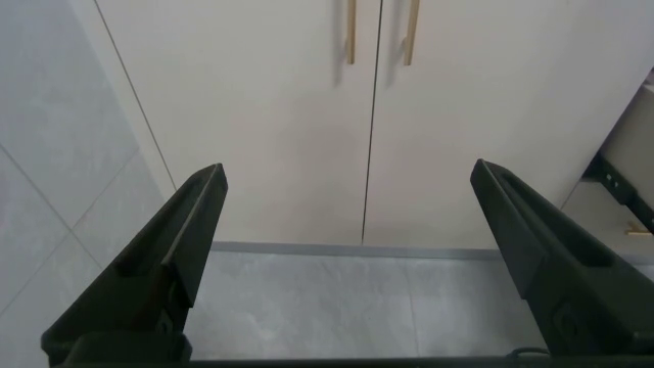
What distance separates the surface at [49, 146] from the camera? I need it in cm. Somewhere near 43 cm.
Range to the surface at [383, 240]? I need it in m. Roughly 0.77 m.
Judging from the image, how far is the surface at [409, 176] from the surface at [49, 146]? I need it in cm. Roughly 56 cm in a straight line.
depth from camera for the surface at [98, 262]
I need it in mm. Depth: 519 mm.
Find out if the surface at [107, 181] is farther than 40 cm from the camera Yes
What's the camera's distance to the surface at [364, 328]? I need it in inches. Its depth is about 29 in.
